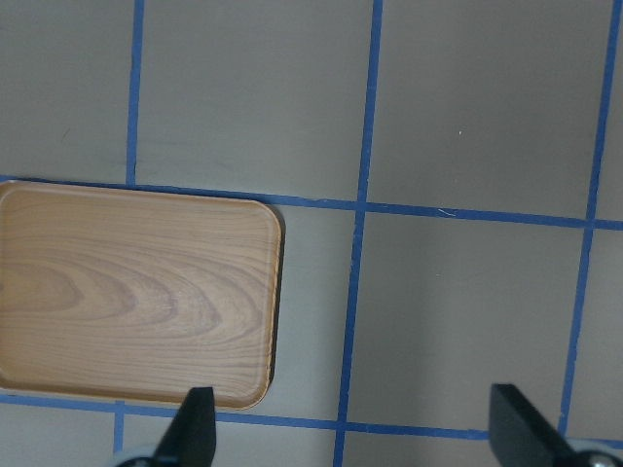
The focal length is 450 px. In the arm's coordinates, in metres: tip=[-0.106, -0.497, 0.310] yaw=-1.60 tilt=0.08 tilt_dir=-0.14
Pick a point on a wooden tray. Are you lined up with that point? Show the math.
Wooden tray: pixel (139, 294)
Spot straight below the gripper: (325, 279)
Error right in the picture ≈ -0.200 m
Error up in the picture ≈ -0.012 m
Picture right, in the arm's axes = (cos(yaw), sin(yaw)) = (cos(-1.60), sin(-1.60)) = (-0.029, -1.000)
Picture up, in the arm's axes = (-sin(yaw), cos(yaw)) = (1.000, -0.029)
Move = error right · picture right + error up · picture up = -0.200 · (-0.029, -1.000) + (-0.012) · (1.000, -0.029) = (-0.006, 0.200) m
New position = tip + move = (-0.106, -0.497) + (-0.006, 0.200) = (-0.112, -0.297) m
Length of the move = √((-0.006)² + 0.200²) = 0.200 m
Lined up (within 0.02 m)? 0.200 ≥ 0.02, so no
